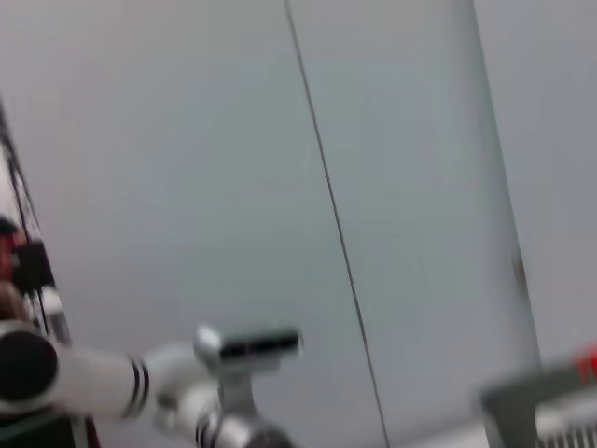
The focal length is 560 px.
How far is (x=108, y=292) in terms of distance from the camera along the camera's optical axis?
81.3 cm

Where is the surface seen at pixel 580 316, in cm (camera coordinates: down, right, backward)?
(12.7, 38.9, -80.3)

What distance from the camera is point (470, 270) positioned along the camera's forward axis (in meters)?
0.861

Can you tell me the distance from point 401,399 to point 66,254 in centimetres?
53.5

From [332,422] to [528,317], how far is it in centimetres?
33.8

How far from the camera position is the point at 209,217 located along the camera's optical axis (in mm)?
817

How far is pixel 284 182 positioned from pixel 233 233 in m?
0.105

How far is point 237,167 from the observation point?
32.16 inches

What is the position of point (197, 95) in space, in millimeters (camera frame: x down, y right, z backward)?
(-186, -152, -803)

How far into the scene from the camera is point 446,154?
84.1 cm

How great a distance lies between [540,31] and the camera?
759mm

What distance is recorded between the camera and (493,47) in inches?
30.87

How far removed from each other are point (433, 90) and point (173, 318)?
50.4cm

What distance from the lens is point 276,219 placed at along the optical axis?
2.718ft

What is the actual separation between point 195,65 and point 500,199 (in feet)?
1.598

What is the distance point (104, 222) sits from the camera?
0.805 metres

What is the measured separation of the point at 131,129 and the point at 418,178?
42.0cm

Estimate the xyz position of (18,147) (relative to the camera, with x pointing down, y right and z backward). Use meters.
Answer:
(-0.110, -0.395, -0.787)
